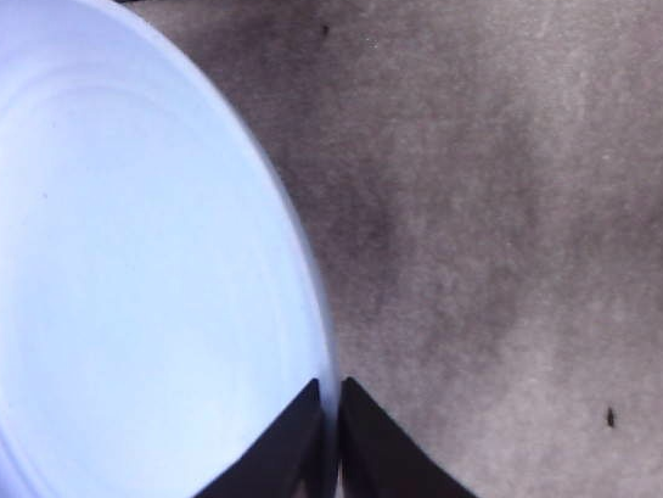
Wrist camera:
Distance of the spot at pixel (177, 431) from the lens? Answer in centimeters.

16.8 cm

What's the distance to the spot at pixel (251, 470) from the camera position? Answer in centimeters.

8.1 cm

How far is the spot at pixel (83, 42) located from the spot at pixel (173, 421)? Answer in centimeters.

11.1 cm

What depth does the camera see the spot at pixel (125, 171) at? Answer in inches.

6.3 in

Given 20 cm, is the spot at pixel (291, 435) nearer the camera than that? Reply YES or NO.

YES

